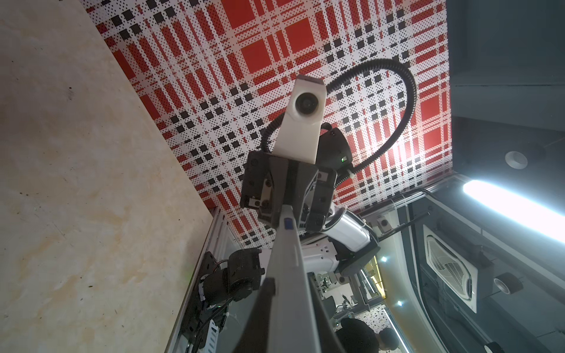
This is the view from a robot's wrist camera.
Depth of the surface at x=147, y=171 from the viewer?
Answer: It's 445 millimetres away.
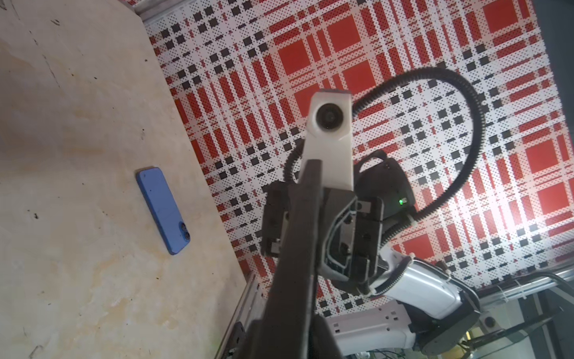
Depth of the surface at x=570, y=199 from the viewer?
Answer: It's 720 millimetres away.
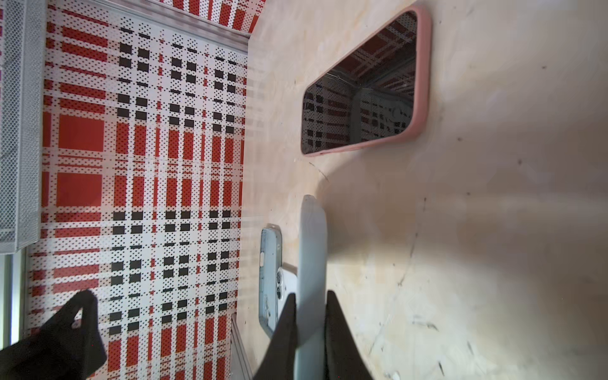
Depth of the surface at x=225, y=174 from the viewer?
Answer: It's 610 millimetres away.
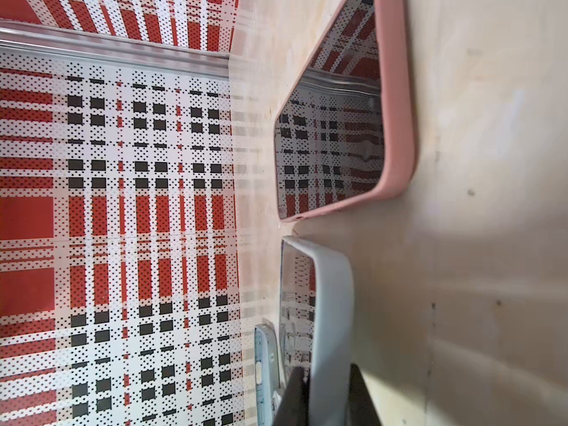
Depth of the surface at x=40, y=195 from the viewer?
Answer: It's 561 millimetres away.
